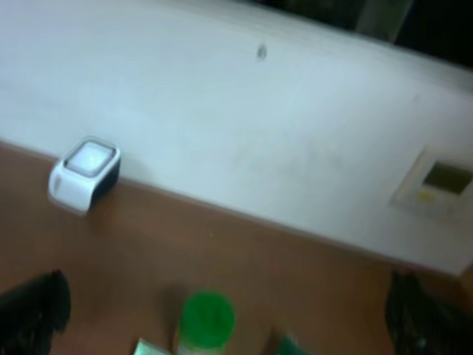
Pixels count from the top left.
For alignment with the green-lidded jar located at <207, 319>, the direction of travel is left.
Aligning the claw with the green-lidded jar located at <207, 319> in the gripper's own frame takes 0.015 m left and 0.239 m down.
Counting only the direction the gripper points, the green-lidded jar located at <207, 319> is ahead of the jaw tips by 0.200 m.
